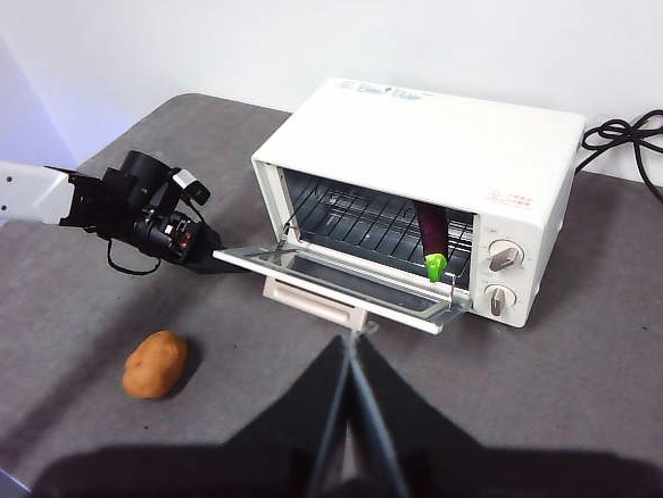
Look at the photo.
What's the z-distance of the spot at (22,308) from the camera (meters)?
0.794m
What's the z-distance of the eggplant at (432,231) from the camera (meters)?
0.605m
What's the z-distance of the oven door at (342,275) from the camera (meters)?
0.724m
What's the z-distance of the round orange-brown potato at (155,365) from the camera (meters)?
0.630m
